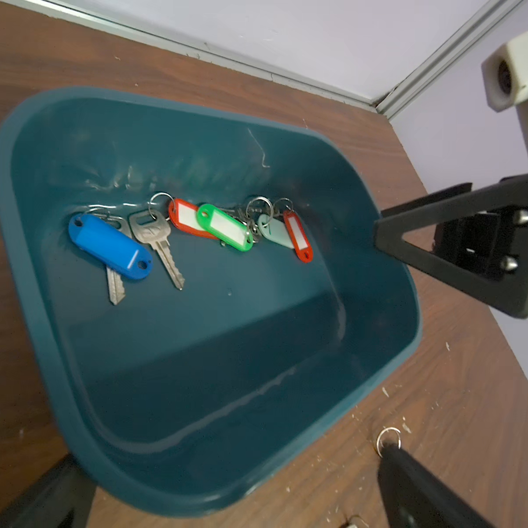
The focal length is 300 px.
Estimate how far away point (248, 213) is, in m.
0.253
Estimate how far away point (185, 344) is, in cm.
18.1
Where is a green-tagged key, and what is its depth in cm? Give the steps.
Location: (229, 229)
Edge pixels: (197, 210), (252, 244)
Apparent size = √((252 - 197)² + (244 - 210)²) = 65 px
Actual size ≈ 5.0 cm
Distance from the camera = focal length × actual size / apparent size = 300 × 5.0 / 65 = 23.1 cm
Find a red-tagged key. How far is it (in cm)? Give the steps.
Location: (291, 218)
Edge pixels: (287, 211), (308, 262)
Apparent size = √((308 - 287)² + (262 - 211)²) = 55 px
Actual size ≈ 4.9 cm
Distance from the camera = focal length × actual size / apparent size = 300 × 4.9 / 55 = 26.7 cm
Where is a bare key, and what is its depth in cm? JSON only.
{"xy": [150, 232], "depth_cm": 19.5}
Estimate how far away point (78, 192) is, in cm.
16.6
